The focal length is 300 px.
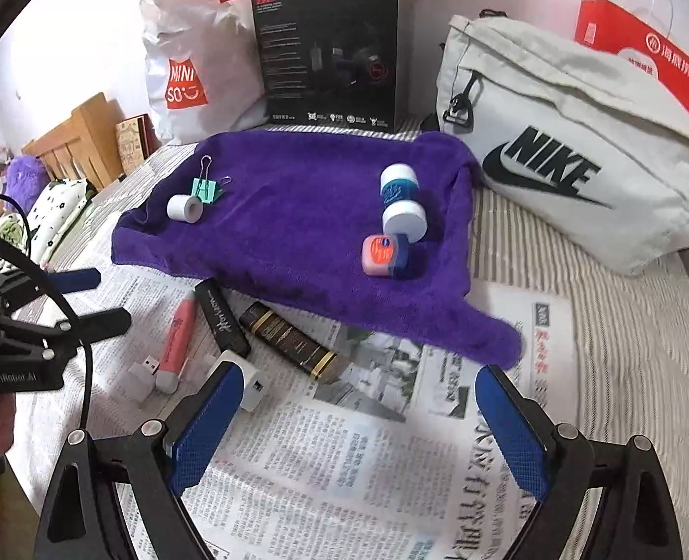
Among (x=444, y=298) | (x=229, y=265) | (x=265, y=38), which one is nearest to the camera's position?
(x=444, y=298)

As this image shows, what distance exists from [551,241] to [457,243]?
13.5 cm

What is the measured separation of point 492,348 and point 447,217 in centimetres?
12.8

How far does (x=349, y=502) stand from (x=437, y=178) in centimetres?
29.5

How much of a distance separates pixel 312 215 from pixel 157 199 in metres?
0.19

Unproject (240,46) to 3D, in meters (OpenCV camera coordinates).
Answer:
(-0.159, -0.345, 0.331)

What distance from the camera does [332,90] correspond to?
14.65 inches

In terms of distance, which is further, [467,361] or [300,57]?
[300,57]

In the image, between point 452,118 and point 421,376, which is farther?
point 452,118

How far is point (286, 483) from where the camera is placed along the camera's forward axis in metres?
0.14

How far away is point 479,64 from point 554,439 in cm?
32.7

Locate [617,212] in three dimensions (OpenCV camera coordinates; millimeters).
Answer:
(248, -63, 188)

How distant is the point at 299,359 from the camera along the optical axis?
0.623 feet

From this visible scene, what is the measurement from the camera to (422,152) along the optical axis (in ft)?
0.99

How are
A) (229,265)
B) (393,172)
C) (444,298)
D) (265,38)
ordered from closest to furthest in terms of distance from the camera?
(444,298) < (229,265) < (393,172) < (265,38)

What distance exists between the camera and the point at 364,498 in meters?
0.14

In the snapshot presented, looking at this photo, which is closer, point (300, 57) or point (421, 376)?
point (421, 376)

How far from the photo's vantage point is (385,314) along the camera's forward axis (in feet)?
0.62

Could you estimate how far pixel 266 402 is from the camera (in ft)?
0.59

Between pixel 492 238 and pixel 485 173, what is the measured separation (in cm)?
8.1

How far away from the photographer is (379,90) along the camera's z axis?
1.156ft

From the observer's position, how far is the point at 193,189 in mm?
319

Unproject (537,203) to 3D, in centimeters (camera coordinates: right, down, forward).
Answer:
(19.4, -7.9, 25.5)
